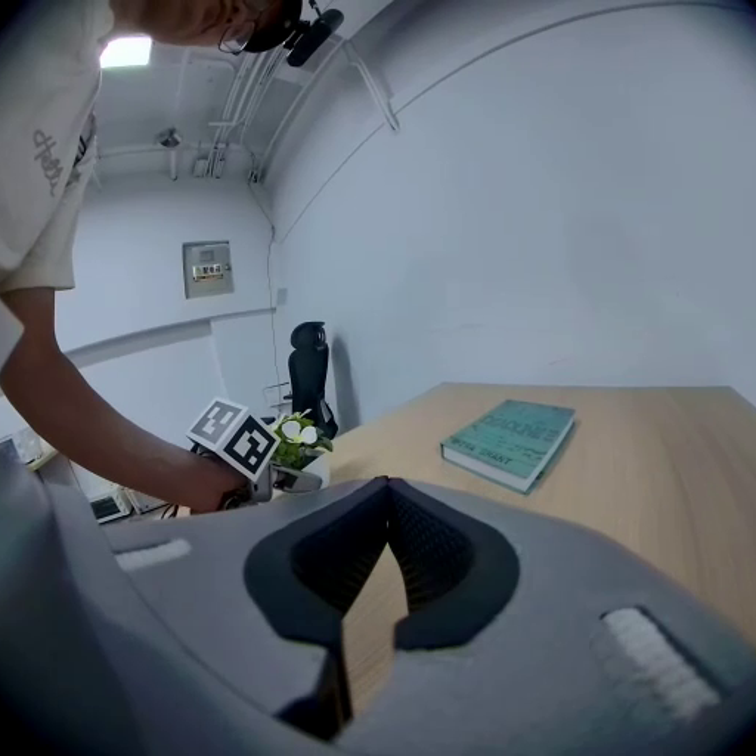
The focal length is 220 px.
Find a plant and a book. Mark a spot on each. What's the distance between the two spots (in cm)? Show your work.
Plant: at (301, 442), depth ≈ 33.3 cm
Book: at (511, 445), depth ≈ 33.0 cm
Difference across the image ≈ 33.8 cm
Depth difference = 33.3 − 33.0 = 0.3 cm
Total distance = √(difference across the image² + depth difference²) = √(33.8² + 0.3²) = 33.8 cm
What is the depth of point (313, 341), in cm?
131.9
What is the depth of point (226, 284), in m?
1.714
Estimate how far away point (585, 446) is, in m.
0.307
